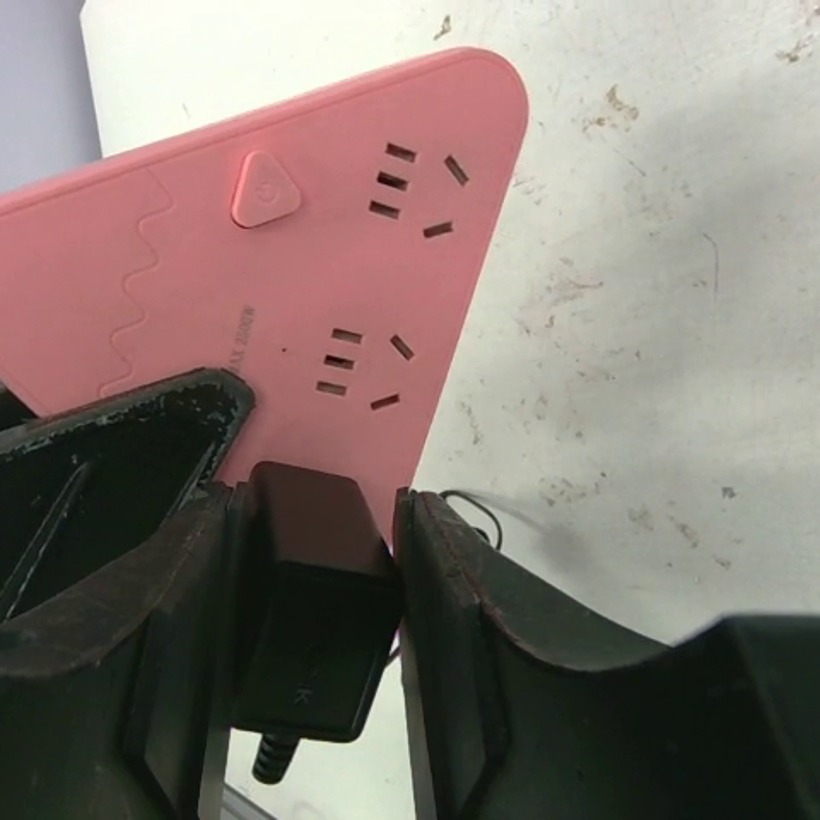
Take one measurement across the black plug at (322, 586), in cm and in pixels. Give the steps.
Physical span ≈ 5.4 cm
Edges: (312, 738), (330, 474)
Span in pixels = √((330 − 312)² + (738 − 474)²) = 265 px
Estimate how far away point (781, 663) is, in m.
0.032
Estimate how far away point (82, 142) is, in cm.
71.0
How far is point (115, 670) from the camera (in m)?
0.062
